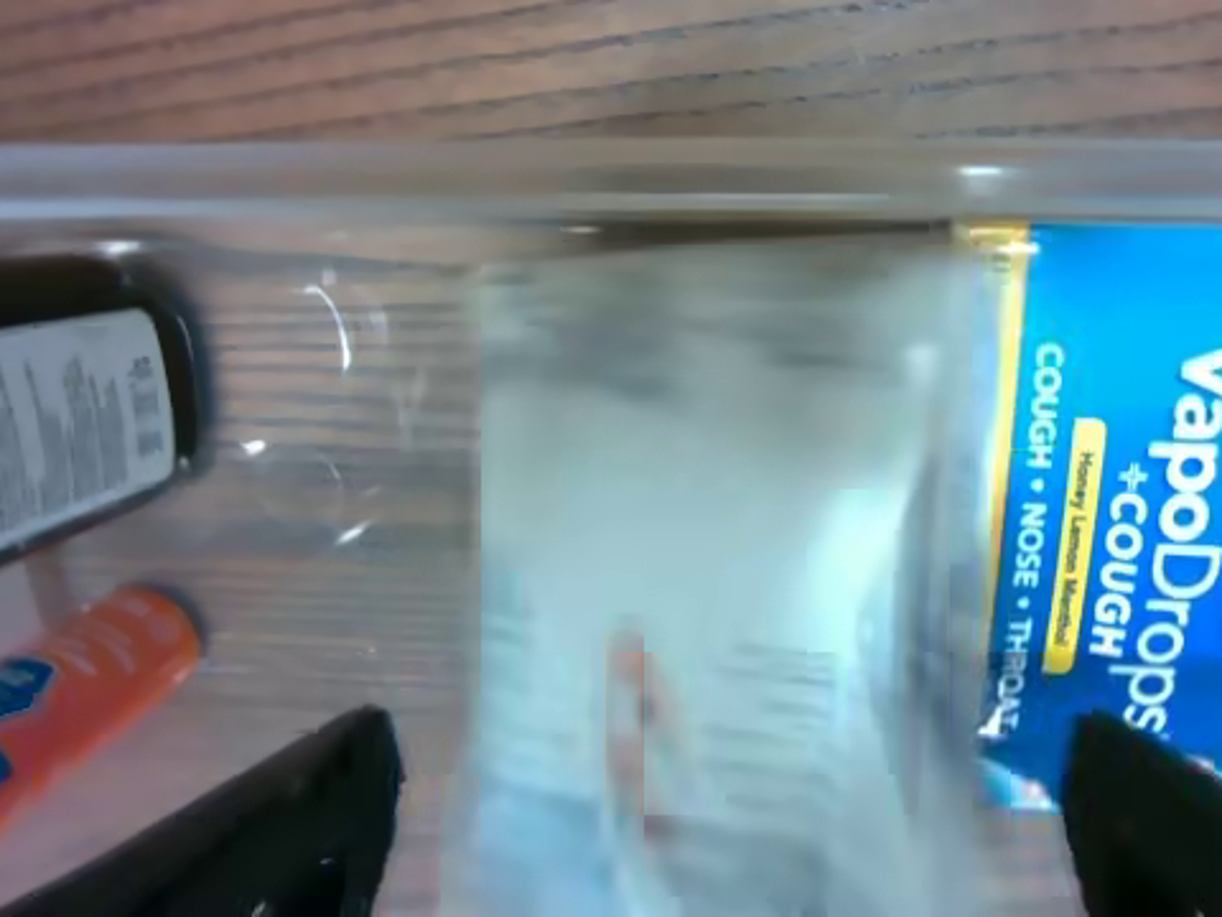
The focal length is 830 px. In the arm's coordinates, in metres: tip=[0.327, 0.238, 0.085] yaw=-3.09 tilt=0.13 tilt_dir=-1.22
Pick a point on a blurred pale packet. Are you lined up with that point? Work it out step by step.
Blurred pale packet: pixel (703, 510)
Where the gripper would land: (729, 574)
Error right in the picture ≈ -0.004 m
Error up in the picture ≈ 0.010 m
Picture right, in the arm's axes = (cos(yaw), sin(yaw)) = (cos(-3.09), sin(-3.09)) = (-0.999, -0.052)
Picture up, in the arm's axes = (-sin(yaw), cos(yaw)) = (0.052, -0.999)
Move = error right · picture right + error up · picture up = -0.004 · (-0.999, -0.052) + 0.010 · (0.052, -0.999) = (0.005, -0.010) m
New position = tip + move = (0.327, 0.238) + (0.005, -0.010) = (0.332, 0.228) m
Distance to move = √(0.005² + (-0.010)²) = 0.011 m
Lined up (within 0.02 m)? 0.011 < 0.02, so yes
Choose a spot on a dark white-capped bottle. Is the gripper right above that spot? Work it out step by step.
Dark white-capped bottle: pixel (39, 406)
Where the gripper would land: (729, 574)
Error right in the picture ≈ -0.123 m
Error up in the picture ≈ 0.026 m
Picture right, in the arm's axes = (cos(yaw), sin(yaw)) = (cos(-3.09), sin(-3.09)) = (-0.999, -0.052)
Picture up, in the arm's axes = (-sin(yaw), cos(yaw)) = (0.052, -0.999)
Move = error right · picture right + error up · picture up = -0.123 · (-0.999, -0.052) + 0.026 · (0.052, -0.999) = (0.124, -0.020) m
New position = tip + move = (0.327, 0.238) + (0.124, -0.020) = (0.451, 0.218) m
Distance to move = √(0.124² + (-0.020)²) = 0.126 m
Lined up (within 0.02 m)? 0.126 ≥ 0.02, so no
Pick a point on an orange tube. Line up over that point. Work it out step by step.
Orange tube: pixel (52, 689)
Where the gripper would land: (729, 574)
Error right in the picture ≈ -0.140 m
Error up in the picture ≈ -0.036 m
Picture right, in the arm's axes = (cos(yaw), sin(yaw)) = (cos(-3.09), sin(-3.09)) = (-0.999, -0.052)
Picture up, in the arm's axes = (-sin(yaw), cos(yaw)) = (0.052, -0.999)
Move = error right · picture right + error up · picture up = -0.140 · (-0.999, -0.052) + (-0.036) · (0.052, -0.999) = (0.138, 0.043) m
New position = tip + move = (0.327, 0.238) + (0.138, 0.043) = (0.465, 0.281) m
Distance to move = √(0.138² + 0.043²) = 0.145 m
Lined up already (within 0.02 m)? 0.145 ≥ 0.02, so no
